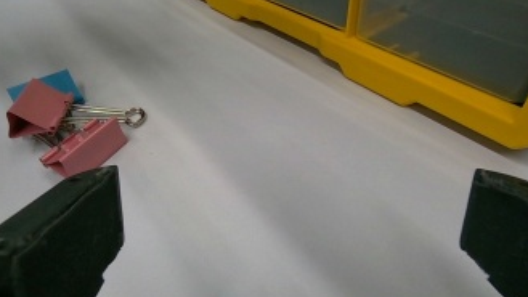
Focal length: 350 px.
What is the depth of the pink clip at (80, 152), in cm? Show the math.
Real size ≈ 4.4 cm
Edge pixels: (55, 171), (119, 125)
Size in the image = √((119 − 55)² + (171 − 125)²) = 79 px
Depth = focal length × real size / size in the image = 350 × 4.4 / 79 = 19.5 cm
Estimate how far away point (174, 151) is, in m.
0.212
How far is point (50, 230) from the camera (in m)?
0.060
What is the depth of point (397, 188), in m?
0.179
